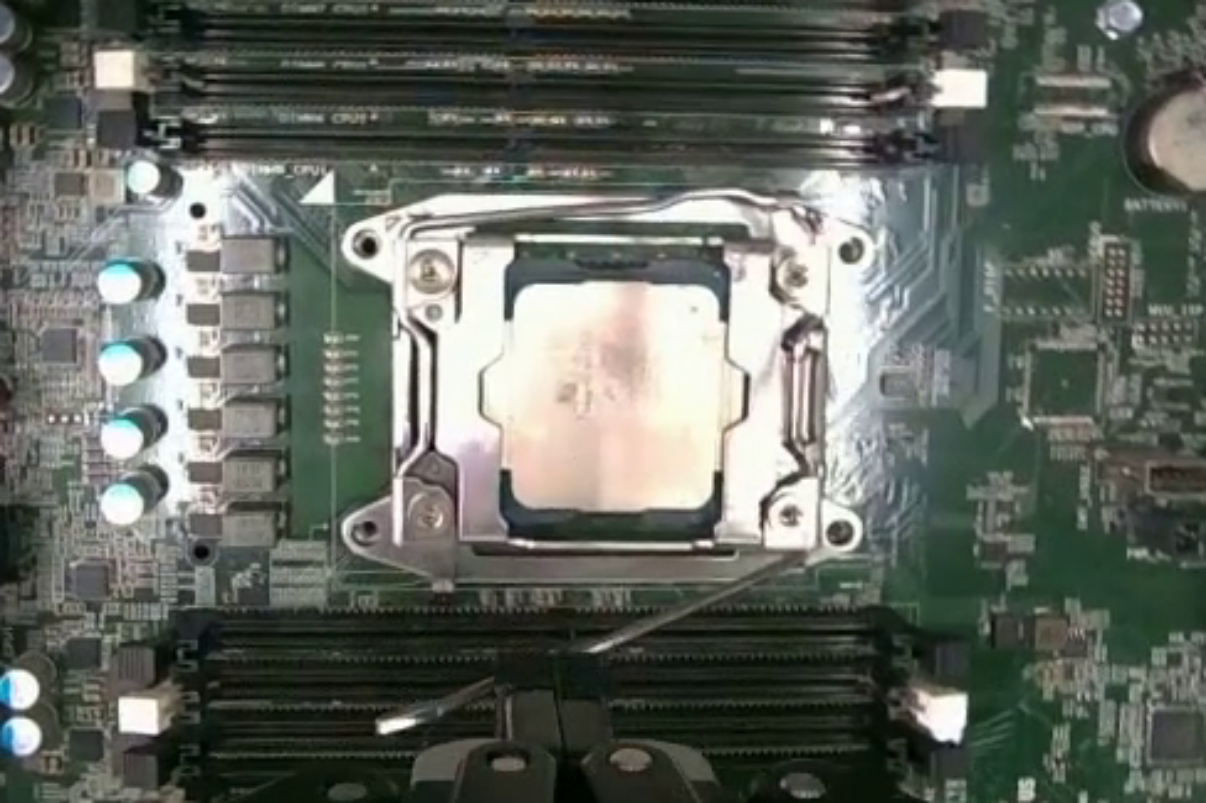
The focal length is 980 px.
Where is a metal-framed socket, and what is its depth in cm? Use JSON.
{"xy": [399, 455], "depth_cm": 18.8}
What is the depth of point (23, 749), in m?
0.19
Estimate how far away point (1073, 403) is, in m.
0.20
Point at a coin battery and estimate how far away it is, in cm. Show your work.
Pixel: (1187, 139)
Opposite edges: (1187, 72), (1187, 193)
Apparent size = 193 - 72 = 121 px
True size: about 2.3 cm
Distance from the camera = focal length * true size / apparent size = 980 * 2.3 / 121 = 18.6 cm
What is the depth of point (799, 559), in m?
0.20
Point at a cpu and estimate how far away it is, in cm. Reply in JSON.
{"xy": [606, 386], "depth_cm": 18.5}
